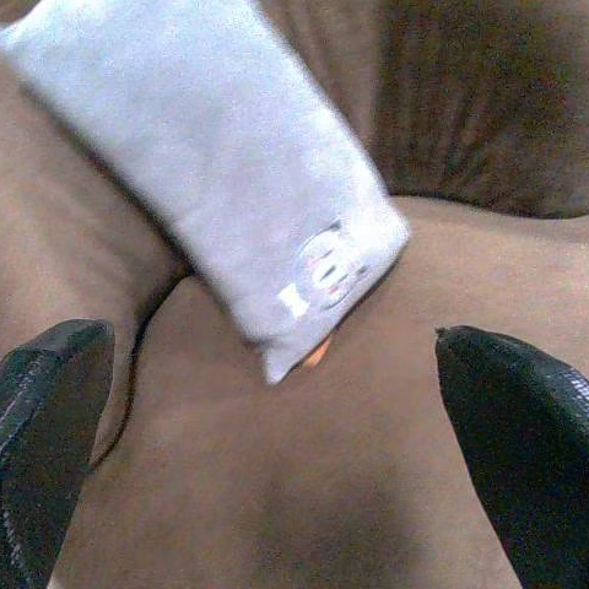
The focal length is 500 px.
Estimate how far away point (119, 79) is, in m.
0.430
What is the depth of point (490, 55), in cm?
57.0
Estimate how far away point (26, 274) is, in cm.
40.5
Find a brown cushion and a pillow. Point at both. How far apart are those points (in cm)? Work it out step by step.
Brown cushion: pixel (325, 479), depth ≈ 42.0 cm
Pillow: pixel (187, 92), depth ≈ 44.3 cm
Offset across the image ≈ 35.6 cm
Depth offset = 44.3 − 42.0 = 2.3 cm
Straight-line distance = √(offset across the image² + depth offset²) = √(35.6² + 2.3²) = 35.7 cm
